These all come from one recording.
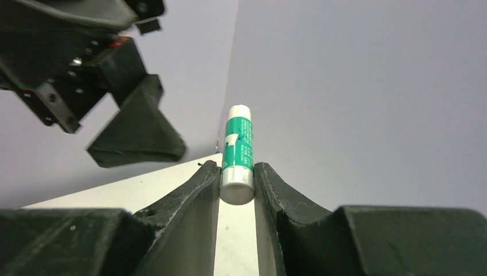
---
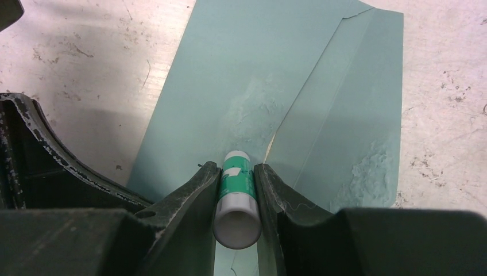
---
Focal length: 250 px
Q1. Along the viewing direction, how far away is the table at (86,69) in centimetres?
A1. 17.2cm

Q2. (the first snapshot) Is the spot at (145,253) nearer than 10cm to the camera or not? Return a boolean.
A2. True

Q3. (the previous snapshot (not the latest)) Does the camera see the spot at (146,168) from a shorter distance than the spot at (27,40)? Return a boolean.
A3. False

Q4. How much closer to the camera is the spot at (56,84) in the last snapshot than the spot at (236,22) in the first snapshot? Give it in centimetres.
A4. 61.6cm

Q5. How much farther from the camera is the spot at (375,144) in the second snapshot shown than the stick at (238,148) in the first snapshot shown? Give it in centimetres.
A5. 2.7cm

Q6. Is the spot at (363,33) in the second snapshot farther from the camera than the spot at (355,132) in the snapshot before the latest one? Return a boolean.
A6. False

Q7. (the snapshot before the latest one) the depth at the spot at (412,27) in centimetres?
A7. 46.3cm

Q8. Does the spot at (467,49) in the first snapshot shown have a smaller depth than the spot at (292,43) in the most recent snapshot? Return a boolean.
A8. False

